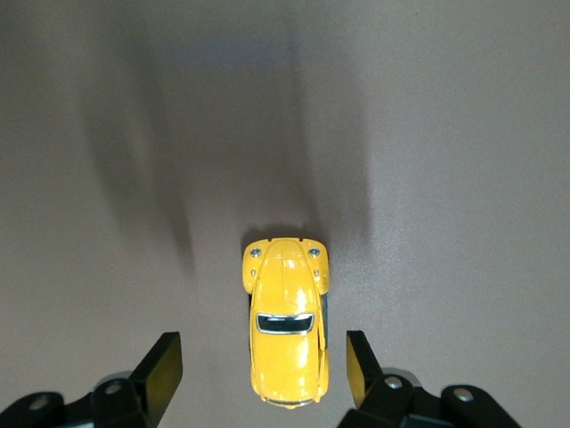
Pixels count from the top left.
Answer this for the image: the spot at [391, 15] closer to the camera than the spot at [477, 336]?
Answer: yes
What is the distance between the camera and the spot at [75, 353]?
Answer: roughly 21.9 centimetres
Give me the range from the camera to the spot at [174, 376].
Answer: roughly 14.3 centimetres
Find out if the spot at [272, 313] is farther than 8 centimetres from the camera
Answer: yes
Please report the distance between the lens and the spot at [142, 129].
Answer: roughly 18.1 centimetres
What's the camera's distance to the spot at [480, 225]?
Answer: roughly 18.3 centimetres
how far is the spot at [391, 15] from the spot at [480, 225] in real life
Answer: roughly 11.5 centimetres
